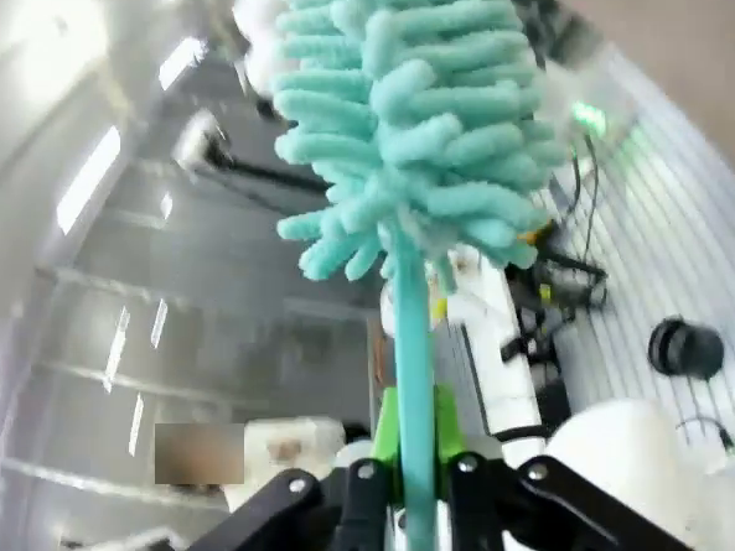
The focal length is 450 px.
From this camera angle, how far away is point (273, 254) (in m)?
3.107

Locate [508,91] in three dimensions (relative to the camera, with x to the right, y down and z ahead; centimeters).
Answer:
(3.8, -4.9, 11.0)

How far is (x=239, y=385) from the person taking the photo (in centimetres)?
244.2

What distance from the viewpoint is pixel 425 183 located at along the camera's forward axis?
0.111 m

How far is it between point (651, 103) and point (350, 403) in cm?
231.5

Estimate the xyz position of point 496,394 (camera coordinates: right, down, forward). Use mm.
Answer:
(258, 236, 855)

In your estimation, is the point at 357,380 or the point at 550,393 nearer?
the point at 550,393

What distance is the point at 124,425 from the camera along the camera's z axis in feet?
6.695

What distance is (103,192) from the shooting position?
2.767m

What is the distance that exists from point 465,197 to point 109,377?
257.9 centimetres

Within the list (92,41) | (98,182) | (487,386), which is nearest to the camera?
(487,386)

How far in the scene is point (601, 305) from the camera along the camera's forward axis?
74.0 centimetres

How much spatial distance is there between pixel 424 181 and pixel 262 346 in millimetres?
2657

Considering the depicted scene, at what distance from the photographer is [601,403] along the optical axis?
67.4cm

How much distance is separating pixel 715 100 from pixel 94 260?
303.8 cm

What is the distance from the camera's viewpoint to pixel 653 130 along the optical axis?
0.667 m

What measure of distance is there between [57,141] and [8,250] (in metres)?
0.664

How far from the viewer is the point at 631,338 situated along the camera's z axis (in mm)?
653

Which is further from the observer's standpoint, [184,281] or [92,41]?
[184,281]

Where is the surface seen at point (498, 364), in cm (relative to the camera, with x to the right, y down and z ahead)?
(26.5, 17.8, 86.9)

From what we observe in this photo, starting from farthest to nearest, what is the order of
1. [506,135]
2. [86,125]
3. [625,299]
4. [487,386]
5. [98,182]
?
1. [98,182]
2. [86,125]
3. [487,386]
4. [625,299]
5. [506,135]

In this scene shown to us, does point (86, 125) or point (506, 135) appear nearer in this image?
point (506, 135)

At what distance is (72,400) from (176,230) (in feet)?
4.487
